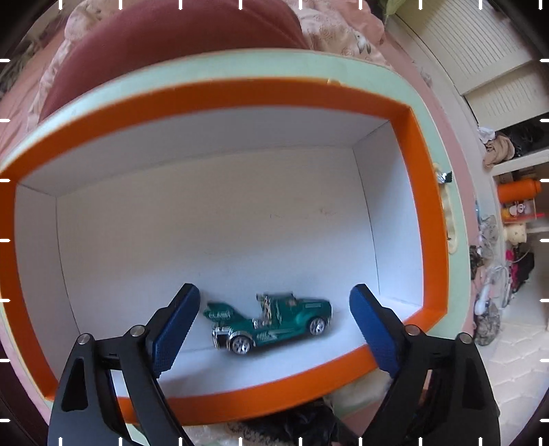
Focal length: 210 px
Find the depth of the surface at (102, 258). 10.6 centimetres
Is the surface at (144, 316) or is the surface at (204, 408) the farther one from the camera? the surface at (144, 316)
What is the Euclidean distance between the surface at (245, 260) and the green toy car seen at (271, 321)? 4.2 centimetres
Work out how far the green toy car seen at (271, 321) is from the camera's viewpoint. 11.9 centimetres
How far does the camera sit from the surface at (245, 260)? 13.5 centimetres
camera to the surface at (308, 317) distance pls 12.2 centimetres
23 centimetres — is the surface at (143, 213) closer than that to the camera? yep
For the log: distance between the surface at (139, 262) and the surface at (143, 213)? 3.1 centimetres
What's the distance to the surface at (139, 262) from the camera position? 11.5 centimetres
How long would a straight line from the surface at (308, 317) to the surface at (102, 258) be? 14.2 centimetres
